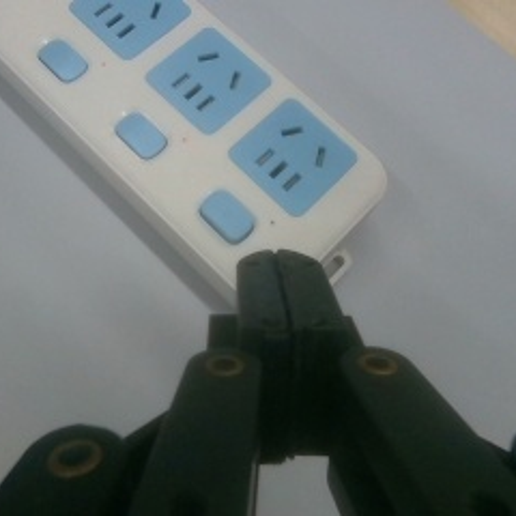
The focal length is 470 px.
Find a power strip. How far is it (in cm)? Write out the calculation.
Position in the image: (209, 119)
Edge pixels: (108, 178), (244, 42)
Apparent size = √((244 - 108)² + (178 - 42)²) = 192 px
True size ≈ 7.3 cm
Depth = focal length · true size / apparent size = 470 · 7.3 / 192 = 17.9 cm
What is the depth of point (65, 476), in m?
0.054
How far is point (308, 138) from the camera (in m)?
0.166
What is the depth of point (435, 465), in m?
0.052
